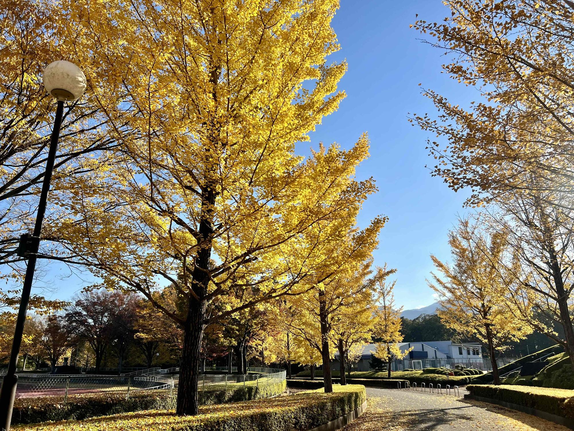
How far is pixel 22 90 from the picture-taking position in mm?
6004

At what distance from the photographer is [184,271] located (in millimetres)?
5035

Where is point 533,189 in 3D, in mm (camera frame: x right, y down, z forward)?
(3642, -379, 4781)

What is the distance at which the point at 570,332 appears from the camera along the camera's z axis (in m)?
10.2

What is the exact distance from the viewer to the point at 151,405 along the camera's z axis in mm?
12047

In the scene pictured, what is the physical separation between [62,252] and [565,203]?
35.2 ft

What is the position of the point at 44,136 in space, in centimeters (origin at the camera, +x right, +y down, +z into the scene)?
(-517, -167, 689)

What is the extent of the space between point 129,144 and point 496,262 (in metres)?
14.4

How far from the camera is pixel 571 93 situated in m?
4.52

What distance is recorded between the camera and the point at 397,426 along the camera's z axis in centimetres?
860

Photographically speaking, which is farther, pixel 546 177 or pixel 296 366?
pixel 296 366

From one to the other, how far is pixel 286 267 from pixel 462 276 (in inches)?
589

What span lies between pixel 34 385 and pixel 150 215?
13589mm

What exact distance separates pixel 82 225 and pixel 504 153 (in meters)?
7.42

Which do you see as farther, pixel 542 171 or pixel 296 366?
pixel 296 366

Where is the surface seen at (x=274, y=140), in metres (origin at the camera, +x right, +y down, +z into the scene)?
(-0.18, -1.05, 4.57)

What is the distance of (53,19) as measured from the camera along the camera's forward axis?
5.55m

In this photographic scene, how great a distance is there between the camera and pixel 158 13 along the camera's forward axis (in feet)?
14.1

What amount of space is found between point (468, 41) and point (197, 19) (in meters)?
3.94

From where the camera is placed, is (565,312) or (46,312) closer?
(46,312)

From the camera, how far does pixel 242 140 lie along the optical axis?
449 cm

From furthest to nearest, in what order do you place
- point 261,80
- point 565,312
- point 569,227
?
1. point 565,312
2. point 569,227
3. point 261,80

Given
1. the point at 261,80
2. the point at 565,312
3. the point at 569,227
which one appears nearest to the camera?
the point at 261,80
